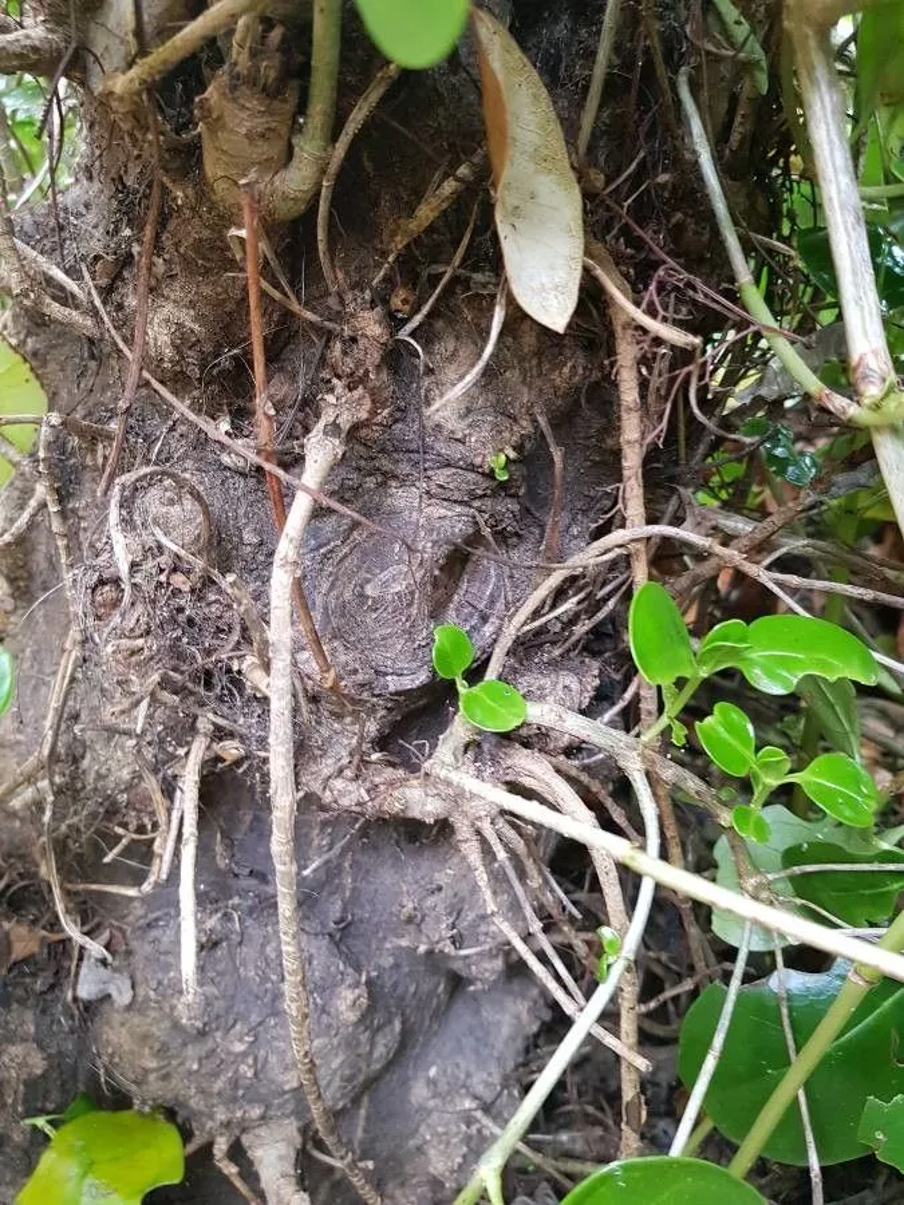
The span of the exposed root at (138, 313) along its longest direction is 0.12 m.
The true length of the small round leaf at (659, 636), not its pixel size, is 0.03 m.
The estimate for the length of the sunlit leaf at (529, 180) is 0.09 m.
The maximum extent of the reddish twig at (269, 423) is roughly 0.16 m.
